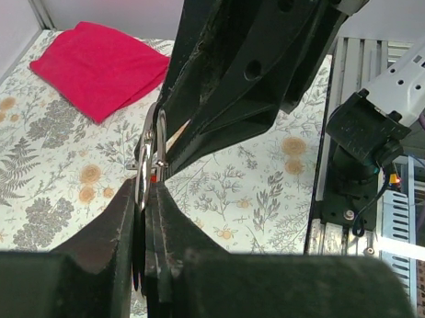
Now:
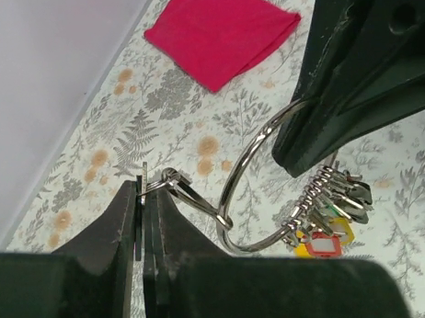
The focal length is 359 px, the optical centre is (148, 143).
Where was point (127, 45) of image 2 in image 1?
[11, 74]
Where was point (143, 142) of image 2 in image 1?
[24, 171]
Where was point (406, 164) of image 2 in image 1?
[260, 187]
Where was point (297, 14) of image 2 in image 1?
hidden
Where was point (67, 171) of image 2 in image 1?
out of view
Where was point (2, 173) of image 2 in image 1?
out of view
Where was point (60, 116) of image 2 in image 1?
out of view
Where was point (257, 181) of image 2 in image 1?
hidden
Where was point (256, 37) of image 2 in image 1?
[138, 75]
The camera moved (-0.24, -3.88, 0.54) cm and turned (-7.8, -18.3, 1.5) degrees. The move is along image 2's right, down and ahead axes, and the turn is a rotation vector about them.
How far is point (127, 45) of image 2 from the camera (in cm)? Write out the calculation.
In image 1: (11, 74)
Lens distortion: small
Without the rotation = (11, 74) rotated by (7.8, 18.3, -1.5) degrees = (127, 30)
Parallax in y = 30 − 45 = -15 px
Pixels from centre = 30 − 143 = -113 px
Depth = (focal length × move down − pixels from centre × move ahead) / parallax = (359 × (-3.88) − (-113) × 0.54) / (-15) = (-1392.92 − (-61.02)) / (-15) = -1331.9 / (-15) = 88.8 cm
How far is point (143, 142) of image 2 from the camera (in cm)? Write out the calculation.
In image 1: (24, 171)
Lens distortion: small
Without the rotation = (24, 171) rotated by (7.8, 18.3, -1.5) degrees = (144, 123)
Parallax in y = 123 − 142 = -19 px
Pixels from centre = 123 − 143 = -20 px
Depth = (focal length × move down − pixels from centre × move ahead) / parallax = (359 × (-3.88) − (-20) × 0.54) / (-19) = (-1392.92 − (-10.8)) / (-19) = -1382.12 / (-19) = 72.7 cm
